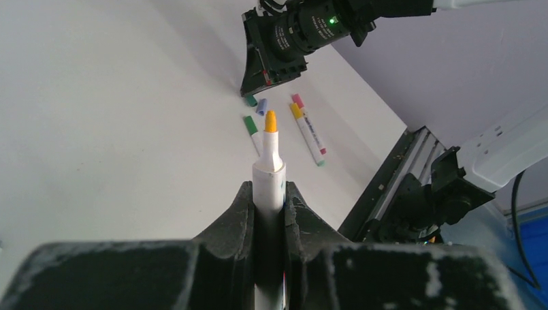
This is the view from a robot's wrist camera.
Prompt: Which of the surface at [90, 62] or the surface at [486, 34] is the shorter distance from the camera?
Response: The surface at [90, 62].

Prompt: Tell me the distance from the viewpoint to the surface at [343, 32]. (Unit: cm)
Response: Roughly 31.6 cm.

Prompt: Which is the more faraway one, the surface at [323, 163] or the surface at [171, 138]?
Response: The surface at [323, 163].

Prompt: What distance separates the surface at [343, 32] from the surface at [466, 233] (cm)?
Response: Roughly 52.0 cm.

